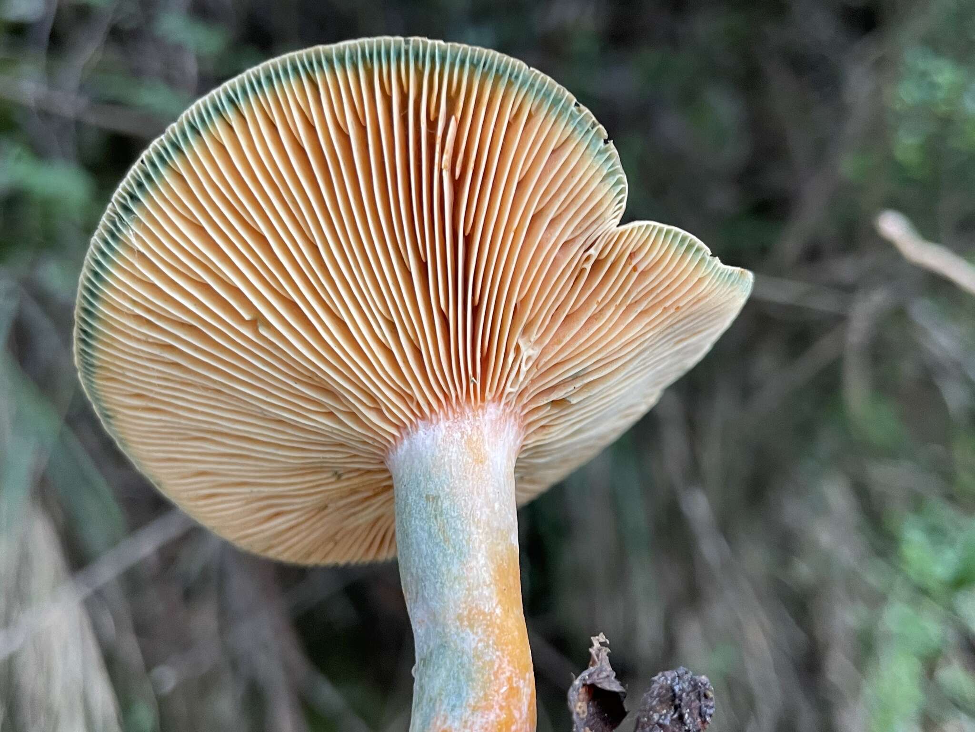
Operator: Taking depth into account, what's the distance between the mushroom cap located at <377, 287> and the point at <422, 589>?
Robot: A string stretched from the mushroom cap located at <377, 287> to the point at <422, 589> would measure 3.9 centimeters.
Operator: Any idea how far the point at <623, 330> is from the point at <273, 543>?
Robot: The estimated distance from the point at <273, 543> to the point at <623, 330> is 6.9 centimeters.
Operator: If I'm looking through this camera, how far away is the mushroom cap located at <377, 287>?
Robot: By my estimate, the mushroom cap located at <377, 287> is 11.5 centimeters from the camera.
